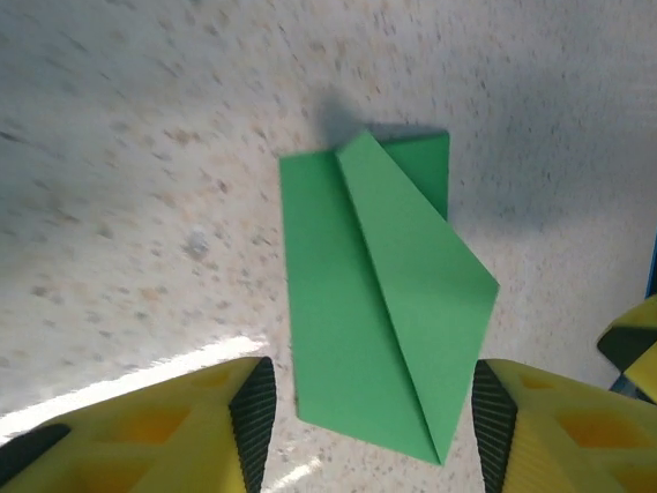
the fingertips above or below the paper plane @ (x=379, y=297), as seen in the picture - below
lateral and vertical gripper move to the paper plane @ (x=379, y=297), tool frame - right: 0.2 centimetres; down: 5.3 centimetres
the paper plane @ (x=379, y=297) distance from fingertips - 11.1 centimetres
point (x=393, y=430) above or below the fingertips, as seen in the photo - below
